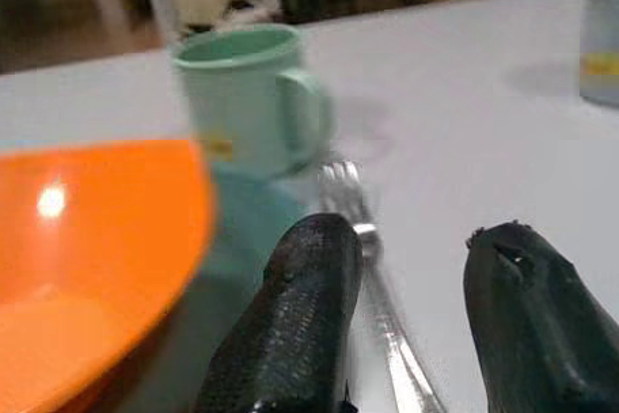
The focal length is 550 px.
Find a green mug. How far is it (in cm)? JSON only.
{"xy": [246, 98], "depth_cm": 31.7}
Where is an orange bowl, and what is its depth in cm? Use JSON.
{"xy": [52, 273], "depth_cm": 23.9}
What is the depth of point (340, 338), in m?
0.069
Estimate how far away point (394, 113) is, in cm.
41.0
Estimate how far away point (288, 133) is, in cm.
33.8
